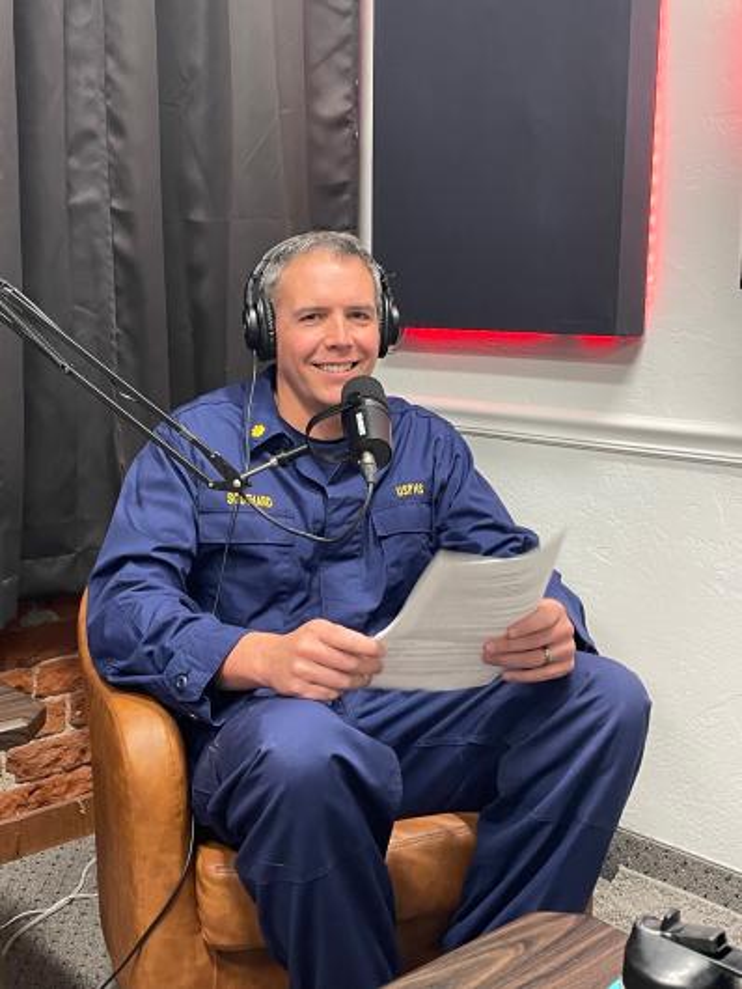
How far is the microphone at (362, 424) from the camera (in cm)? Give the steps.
Edge pixels: (352, 379), (375, 483)
True size across the line of sight ≈ 13.7 cm
Size in the image = √((375 - 352)² + (483 - 379)²) = 107 px
Focal length ≈ 1150 px
Distance = focal length · true size / size in the image = 1150 · 13.7 / 107 = 147.2 cm
